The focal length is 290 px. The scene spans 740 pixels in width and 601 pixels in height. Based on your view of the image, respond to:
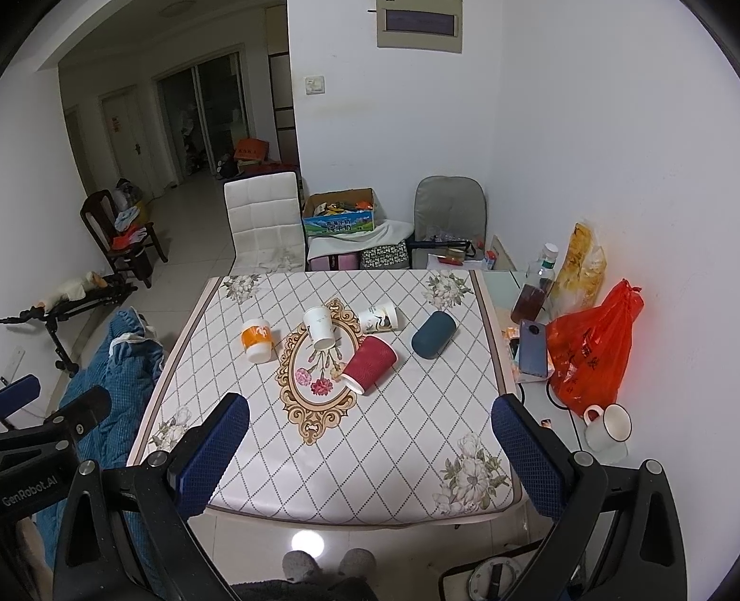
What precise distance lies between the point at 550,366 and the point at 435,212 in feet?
3.664

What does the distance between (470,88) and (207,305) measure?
4.822 feet

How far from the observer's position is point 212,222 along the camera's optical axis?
9.440 feet

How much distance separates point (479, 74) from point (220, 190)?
373.6 cm

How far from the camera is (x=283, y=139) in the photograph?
12.067ft

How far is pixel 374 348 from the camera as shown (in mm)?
620

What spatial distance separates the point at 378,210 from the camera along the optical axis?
1.590m

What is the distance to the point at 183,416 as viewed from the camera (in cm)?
56.2

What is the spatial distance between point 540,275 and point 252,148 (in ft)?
13.959

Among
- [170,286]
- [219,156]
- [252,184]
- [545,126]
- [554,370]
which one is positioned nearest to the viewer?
[554,370]

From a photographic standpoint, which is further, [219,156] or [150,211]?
[219,156]

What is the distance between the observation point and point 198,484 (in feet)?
0.210

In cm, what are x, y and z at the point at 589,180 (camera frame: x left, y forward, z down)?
(-61.1, 59.3, -34.3)

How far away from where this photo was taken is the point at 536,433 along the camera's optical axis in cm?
7.6

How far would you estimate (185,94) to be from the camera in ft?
10.764

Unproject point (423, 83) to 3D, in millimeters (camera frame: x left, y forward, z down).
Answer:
(-252, 1096, -1042)

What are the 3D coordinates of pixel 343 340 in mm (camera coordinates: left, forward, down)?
(68, 735, 100)

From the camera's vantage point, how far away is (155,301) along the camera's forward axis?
1964mm

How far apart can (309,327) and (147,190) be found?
485.1 cm

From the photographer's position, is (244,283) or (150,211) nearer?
(244,283)

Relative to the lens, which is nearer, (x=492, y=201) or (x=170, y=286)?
(x=492, y=201)

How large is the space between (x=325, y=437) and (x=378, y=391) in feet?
0.519

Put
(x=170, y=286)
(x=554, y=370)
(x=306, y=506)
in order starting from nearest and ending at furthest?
(x=306, y=506), (x=554, y=370), (x=170, y=286)
